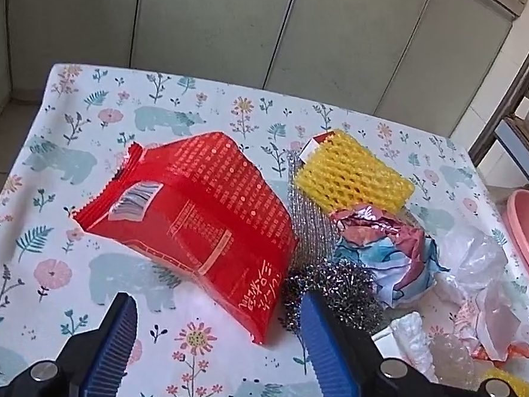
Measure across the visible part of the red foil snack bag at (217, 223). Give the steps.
Actual size: about 11.1 cm
Edges: (123, 162), (287, 269)
Size in pixels = sqrt((287 - 123)^2 + (269 - 162)^2) = 196 px
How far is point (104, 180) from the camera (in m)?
0.264
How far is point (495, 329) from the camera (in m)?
0.180
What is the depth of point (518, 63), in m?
0.860
